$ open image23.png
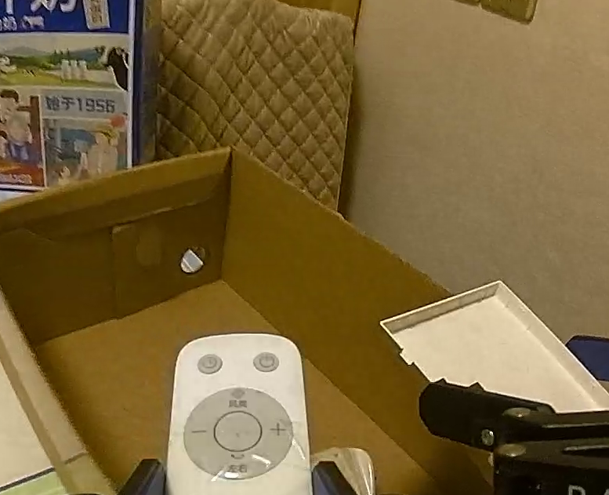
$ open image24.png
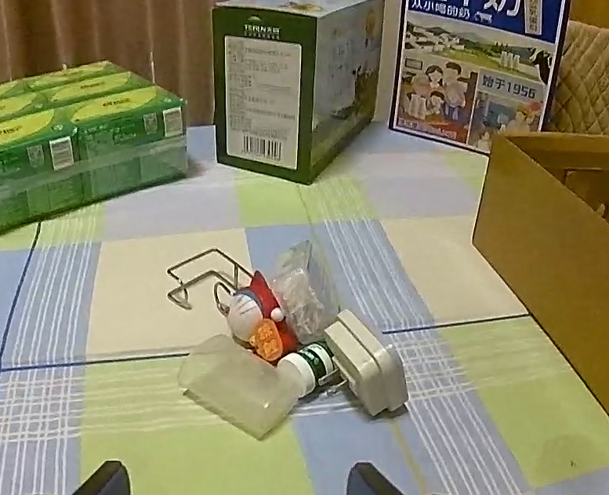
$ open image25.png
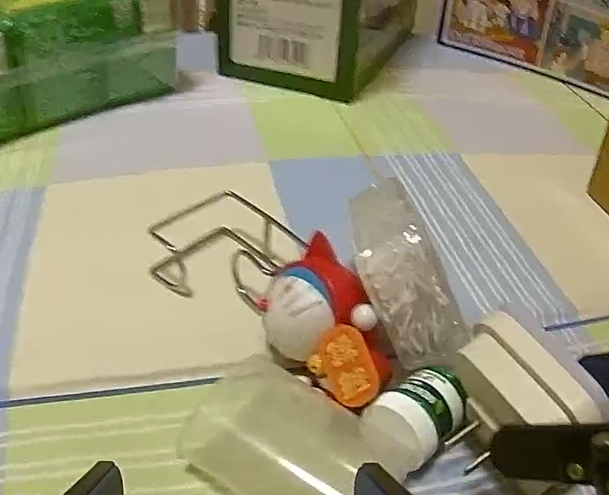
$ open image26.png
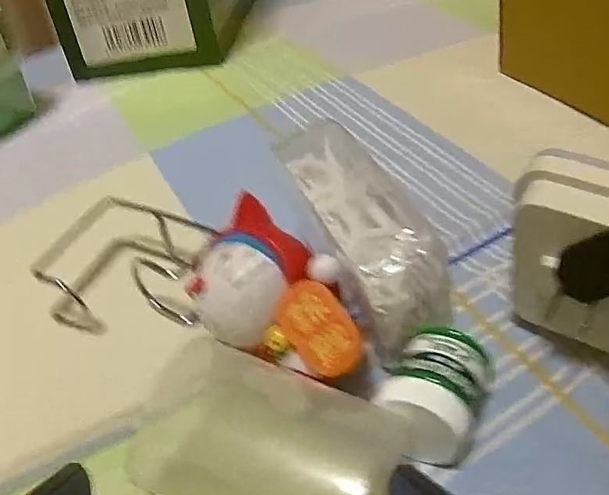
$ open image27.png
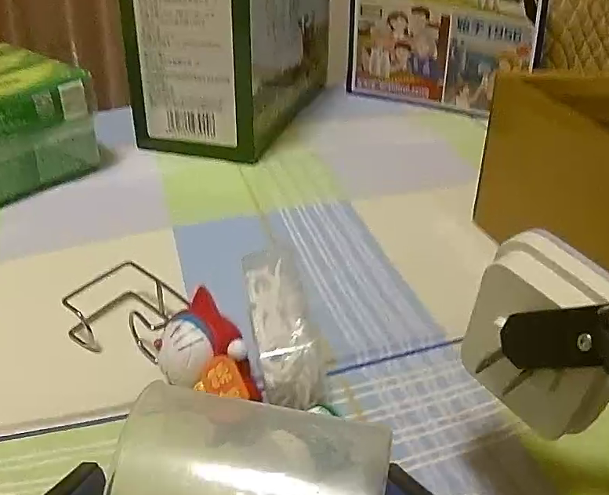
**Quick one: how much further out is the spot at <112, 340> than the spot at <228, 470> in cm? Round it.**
21 cm

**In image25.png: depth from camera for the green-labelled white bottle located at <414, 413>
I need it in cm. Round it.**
21 cm

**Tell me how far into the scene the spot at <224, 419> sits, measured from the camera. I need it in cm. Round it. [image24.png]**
39 cm

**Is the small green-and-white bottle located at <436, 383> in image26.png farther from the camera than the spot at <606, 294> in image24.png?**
no

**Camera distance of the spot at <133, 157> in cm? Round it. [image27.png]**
55 cm

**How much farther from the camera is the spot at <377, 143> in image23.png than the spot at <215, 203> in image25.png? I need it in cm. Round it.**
64 cm

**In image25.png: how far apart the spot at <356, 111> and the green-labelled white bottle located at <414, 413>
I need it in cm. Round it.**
31 cm

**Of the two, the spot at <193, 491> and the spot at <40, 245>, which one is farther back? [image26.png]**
the spot at <40, 245>

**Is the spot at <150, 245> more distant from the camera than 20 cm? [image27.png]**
yes

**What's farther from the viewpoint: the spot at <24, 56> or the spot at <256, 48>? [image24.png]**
the spot at <24, 56>

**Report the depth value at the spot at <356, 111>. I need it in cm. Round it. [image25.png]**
47 cm

